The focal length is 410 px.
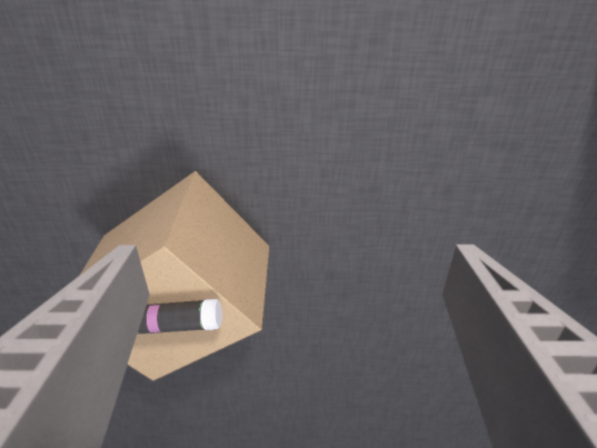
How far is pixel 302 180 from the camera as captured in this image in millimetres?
302

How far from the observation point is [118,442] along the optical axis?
55.0 centimetres

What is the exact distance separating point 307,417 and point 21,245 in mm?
367

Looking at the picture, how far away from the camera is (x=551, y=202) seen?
1.031 feet

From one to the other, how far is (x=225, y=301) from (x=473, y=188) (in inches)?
7.74

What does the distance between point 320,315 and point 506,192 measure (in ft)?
0.627

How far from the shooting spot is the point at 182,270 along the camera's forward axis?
0.239 meters

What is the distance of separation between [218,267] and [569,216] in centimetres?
26.8

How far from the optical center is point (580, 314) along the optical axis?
388 mm

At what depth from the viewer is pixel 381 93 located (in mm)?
264

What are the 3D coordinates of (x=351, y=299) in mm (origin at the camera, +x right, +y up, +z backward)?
(48, -69, -379)

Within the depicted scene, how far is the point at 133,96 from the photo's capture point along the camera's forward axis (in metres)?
0.264

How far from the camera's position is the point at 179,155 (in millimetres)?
290

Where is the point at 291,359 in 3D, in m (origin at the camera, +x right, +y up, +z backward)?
(-0.008, -0.143, -0.434)
